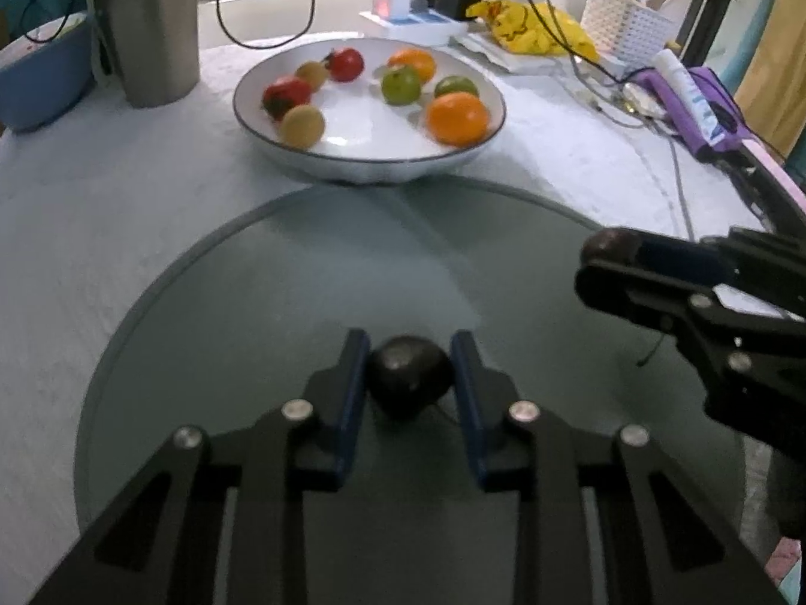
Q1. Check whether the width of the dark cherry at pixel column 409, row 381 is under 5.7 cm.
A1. yes

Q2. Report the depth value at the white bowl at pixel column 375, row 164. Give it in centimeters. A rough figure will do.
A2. 17 cm

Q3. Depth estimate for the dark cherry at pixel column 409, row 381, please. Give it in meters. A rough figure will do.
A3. 0.10 m

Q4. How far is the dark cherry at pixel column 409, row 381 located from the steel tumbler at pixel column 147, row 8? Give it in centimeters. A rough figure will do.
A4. 29 cm

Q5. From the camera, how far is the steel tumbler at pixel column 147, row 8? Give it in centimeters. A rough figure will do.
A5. 17 cm

